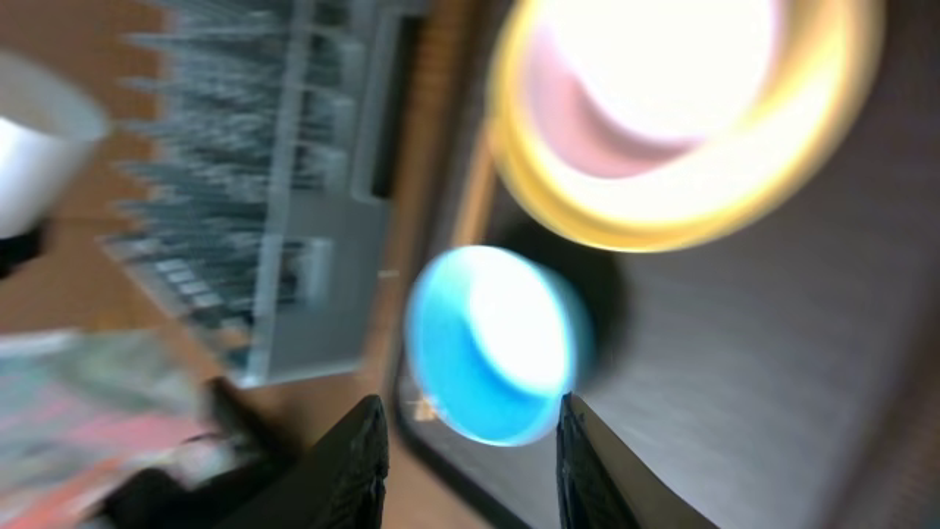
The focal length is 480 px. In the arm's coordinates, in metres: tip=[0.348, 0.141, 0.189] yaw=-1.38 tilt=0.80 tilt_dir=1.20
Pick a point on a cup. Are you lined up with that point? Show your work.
Cup: at (497, 325)
Spot straight below the gripper: (718, 321)
Error right in the image ≈ -0.140 m
Error up in the image ≈ -0.019 m
Image right, in the arm's axes = (cos(yaw), sin(yaw)) = (cos(-1.38), sin(-1.38)) = (0.190, -0.982)
Image up, in the arm's axes = (-sin(yaw), cos(yaw)) = (0.982, 0.190)
Move = error right · image right + error up · image up = -0.140 · (0.190, -0.982) + (-0.019) · (0.982, 0.190) = (-0.045, 0.134) m
Goal = tip + move = (0.348, 0.141) + (-0.045, 0.134) = (0.303, 0.275) m
Length of the move = √((-0.045)² + 0.134²) = 0.141 m
Lined up (within 0.02 m)? 0.141 ≥ 0.02, so no
